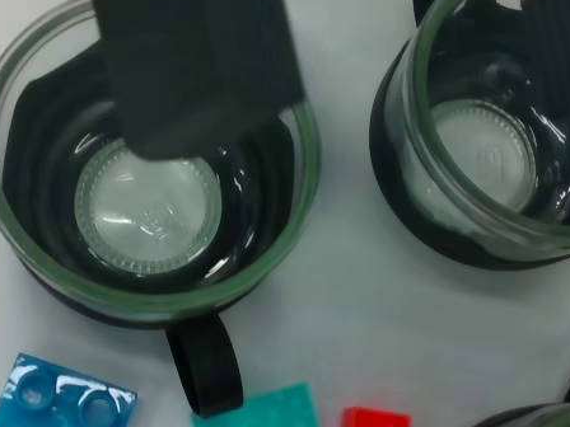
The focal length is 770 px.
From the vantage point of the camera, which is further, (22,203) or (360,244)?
(360,244)

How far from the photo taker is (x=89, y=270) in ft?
0.631

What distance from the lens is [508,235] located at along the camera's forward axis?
0.185 metres

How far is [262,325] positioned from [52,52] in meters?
0.088

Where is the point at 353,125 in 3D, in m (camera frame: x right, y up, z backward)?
(0.020, 0.026, -0.231)

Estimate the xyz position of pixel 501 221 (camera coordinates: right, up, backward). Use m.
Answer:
(0.050, -0.002, -0.182)

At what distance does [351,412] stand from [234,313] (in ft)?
0.133

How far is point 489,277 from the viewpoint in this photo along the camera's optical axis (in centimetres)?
22.6

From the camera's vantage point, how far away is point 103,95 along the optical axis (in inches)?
7.73

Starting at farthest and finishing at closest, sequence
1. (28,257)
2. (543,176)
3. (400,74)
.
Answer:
(543,176) → (400,74) → (28,257)

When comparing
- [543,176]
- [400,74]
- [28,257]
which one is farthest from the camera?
[543,176]

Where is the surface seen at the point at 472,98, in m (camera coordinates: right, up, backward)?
(0.057, 0.035, -0.238)

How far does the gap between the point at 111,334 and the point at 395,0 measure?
0.442 feet

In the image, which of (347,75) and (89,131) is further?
(347,75)

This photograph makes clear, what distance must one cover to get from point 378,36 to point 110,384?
0.432ft

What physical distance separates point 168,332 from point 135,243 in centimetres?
3.0

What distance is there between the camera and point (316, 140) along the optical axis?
0.174 m

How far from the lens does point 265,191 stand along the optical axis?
7.69 inches

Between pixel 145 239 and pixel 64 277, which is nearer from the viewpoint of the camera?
pixel 64 277

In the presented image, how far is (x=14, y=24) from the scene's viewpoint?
8.64 inches

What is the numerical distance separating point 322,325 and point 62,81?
93mm

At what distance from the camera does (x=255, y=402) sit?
0.195 m

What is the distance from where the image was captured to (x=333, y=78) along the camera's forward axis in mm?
235
